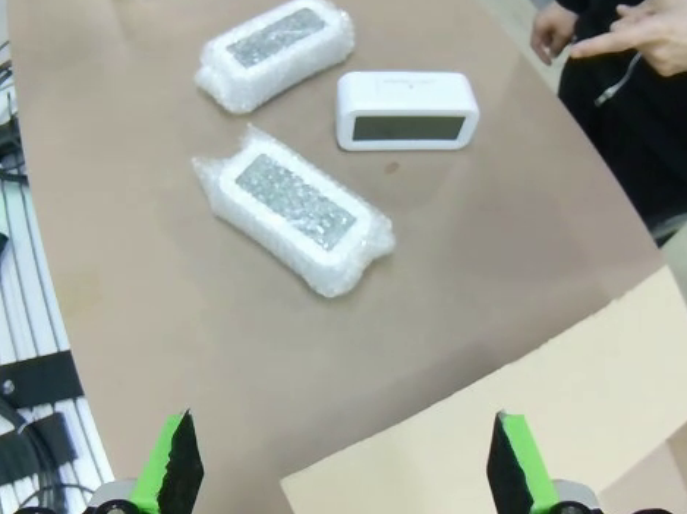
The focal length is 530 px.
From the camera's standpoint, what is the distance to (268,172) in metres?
0.46

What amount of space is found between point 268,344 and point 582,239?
337mm

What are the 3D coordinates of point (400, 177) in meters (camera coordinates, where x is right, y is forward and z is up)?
(0.058, 0.529, 0.080)

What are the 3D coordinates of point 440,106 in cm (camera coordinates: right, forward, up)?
(9.2, 48.1, 14.2)

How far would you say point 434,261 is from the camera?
498 mm

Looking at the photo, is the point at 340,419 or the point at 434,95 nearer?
the point at 340,419

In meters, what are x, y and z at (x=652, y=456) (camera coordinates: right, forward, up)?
(0.311, 0.439, -0.194)

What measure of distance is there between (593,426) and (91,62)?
2.113 feet

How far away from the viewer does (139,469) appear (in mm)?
408

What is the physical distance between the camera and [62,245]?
477 mm

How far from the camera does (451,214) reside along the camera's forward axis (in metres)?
0.52

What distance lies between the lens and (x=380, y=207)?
515 mm

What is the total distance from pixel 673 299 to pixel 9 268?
2.470 feet

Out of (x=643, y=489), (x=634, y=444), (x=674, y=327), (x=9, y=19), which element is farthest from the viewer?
(x=9, y=19)

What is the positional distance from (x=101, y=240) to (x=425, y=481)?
0.37 meters

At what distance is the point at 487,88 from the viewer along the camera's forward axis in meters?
0.58

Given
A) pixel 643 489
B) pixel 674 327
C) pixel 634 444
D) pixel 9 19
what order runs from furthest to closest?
pixel 9 19, pixel 643 489, pixel 674 327, pixel 634 444

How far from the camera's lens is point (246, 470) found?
415 millimetres

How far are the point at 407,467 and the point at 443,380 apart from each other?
0.15 meters

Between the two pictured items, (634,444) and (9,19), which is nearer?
(634,444)

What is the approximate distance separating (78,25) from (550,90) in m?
0.60

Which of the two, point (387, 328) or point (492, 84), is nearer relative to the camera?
point (387, 328)

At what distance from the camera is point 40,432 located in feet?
1.73
